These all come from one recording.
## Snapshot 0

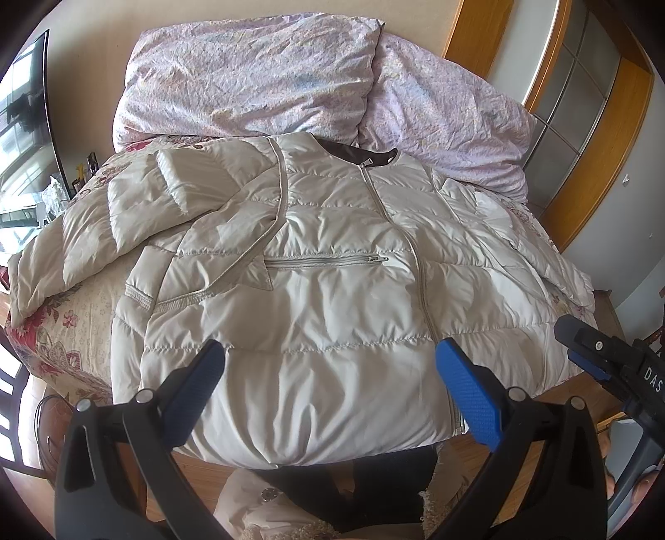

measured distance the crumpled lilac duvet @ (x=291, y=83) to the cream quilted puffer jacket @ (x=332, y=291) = 478 mm
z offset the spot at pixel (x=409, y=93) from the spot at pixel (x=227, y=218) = 195 mm
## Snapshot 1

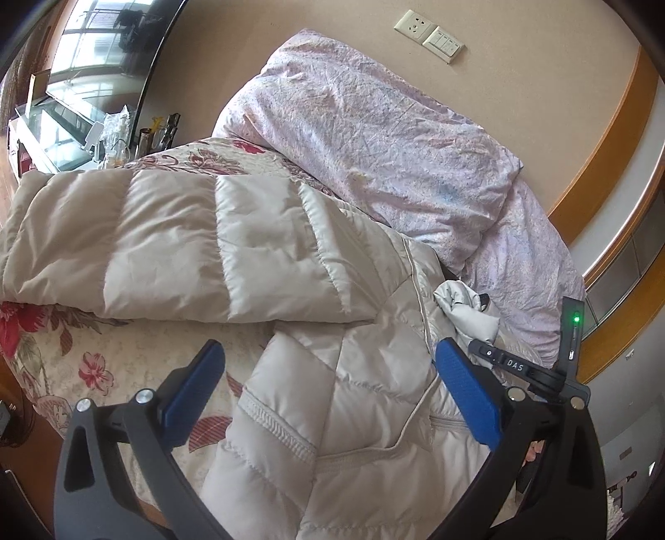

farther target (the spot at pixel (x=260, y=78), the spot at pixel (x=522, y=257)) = the spot at pixel (x=522, y=257)
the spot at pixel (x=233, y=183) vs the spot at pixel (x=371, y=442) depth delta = 110 mm
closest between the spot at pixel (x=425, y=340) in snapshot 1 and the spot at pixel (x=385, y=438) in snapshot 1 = the spot at pixel (x=385, y=438) in snapshot 1
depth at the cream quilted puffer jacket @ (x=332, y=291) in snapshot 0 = 235 mm
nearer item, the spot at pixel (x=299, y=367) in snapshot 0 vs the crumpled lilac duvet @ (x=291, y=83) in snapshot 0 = the spot at pixel (x=299, y=367) in snapshot 0
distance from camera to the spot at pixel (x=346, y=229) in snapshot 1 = 299 mm
